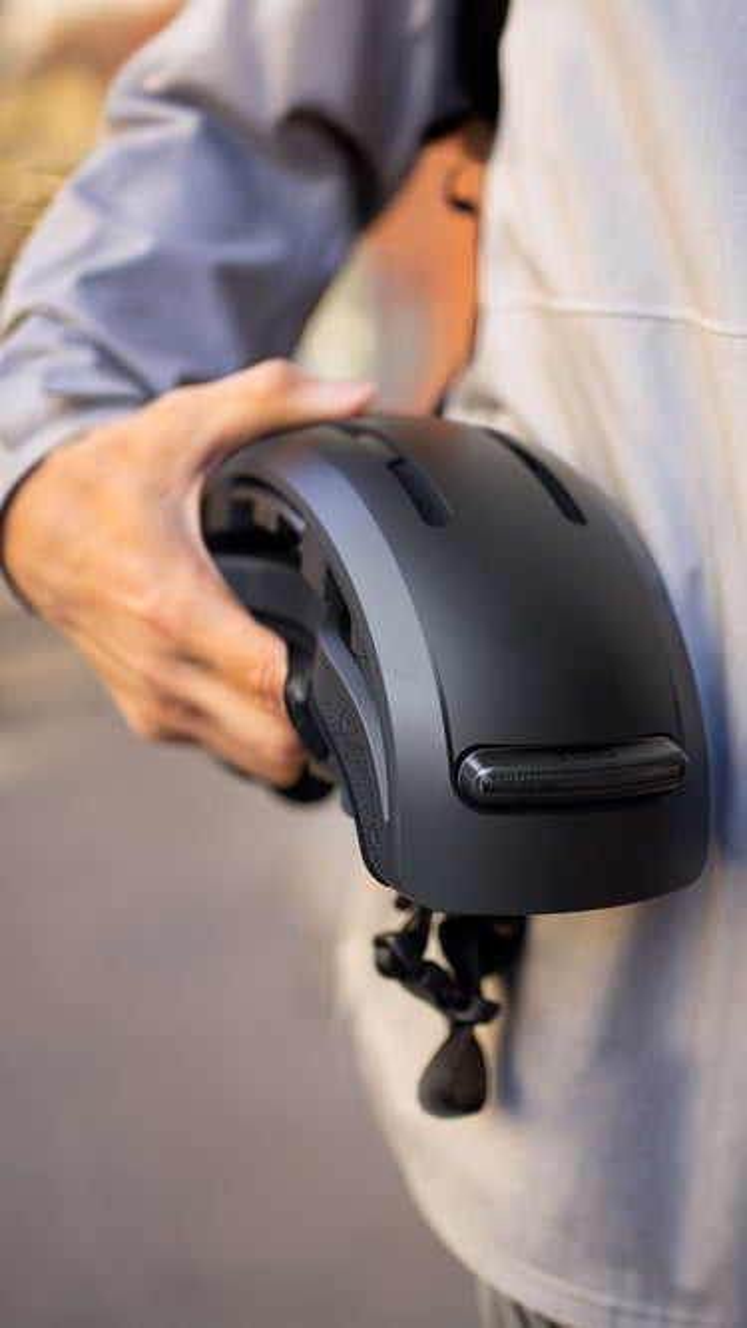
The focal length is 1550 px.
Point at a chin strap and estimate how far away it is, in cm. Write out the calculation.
Pixel: (451, 994)
Edges: (447, 914), (459, 1113)
Size in the image = sqrt((459 - 447)^2 + (1113 - 914)^2) = 199 px
Physical size ≈ 8.2 cm
Distance from the camera = focal length * physical size / size in the image = 1550 * 8.2 / 199 = 63.9 cm
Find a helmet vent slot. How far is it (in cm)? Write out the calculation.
Pixel: (544, 478)
Edges: (493, 429), (586, 524)
Size in the image = sqrt((586 - 493)^2 + (524 - 429)^2) = 133 px
Physical size ≈ 5.3 cm
Distance from the camera = focal length * physical size / size in the image = 1550 * 5.3 / 133 = 61.8 cm
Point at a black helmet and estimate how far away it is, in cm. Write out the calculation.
Pixel: (473, 685)
Edges: (353, 423), (574, 906)
Size in the image = sqrt((574 - 353)^2 + (906 - 423)^2) = 531 px
Physical size ≈ 19.5 cm
Distance from the camera = focal length * physical size / size in the image = 1550 * 19.5 / 531 = 56.9 cm
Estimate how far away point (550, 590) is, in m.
0.573
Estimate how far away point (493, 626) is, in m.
0.556
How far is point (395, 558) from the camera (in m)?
0.573
